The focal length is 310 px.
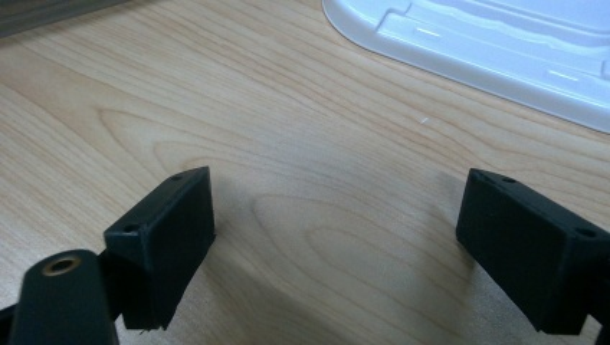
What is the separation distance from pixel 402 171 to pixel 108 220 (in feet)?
0.333

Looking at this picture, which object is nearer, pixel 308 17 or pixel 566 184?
pixel 566 184

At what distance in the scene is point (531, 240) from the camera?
6.5 cm

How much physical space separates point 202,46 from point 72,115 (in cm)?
6.0

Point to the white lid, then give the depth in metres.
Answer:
(488, 43), 0.130 metres

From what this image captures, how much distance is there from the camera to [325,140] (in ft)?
0.386

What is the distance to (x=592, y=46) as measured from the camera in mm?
129

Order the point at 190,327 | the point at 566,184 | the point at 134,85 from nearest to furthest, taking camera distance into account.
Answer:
the point at 190,327 < the point at 566,184 < the point at 134,85

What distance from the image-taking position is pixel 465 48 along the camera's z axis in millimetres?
129

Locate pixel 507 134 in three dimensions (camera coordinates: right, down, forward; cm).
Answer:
(7.7, -1.4, 11.8)

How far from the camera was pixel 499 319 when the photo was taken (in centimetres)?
8.9

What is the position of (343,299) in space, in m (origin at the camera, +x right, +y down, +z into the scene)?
(0.011, 0.038, 0.092)

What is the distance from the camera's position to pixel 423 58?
0.131m

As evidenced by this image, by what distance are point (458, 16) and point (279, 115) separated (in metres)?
0.092

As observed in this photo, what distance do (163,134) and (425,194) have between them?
0.099m

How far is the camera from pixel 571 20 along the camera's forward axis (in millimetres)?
134

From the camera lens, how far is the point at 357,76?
13.3 cm
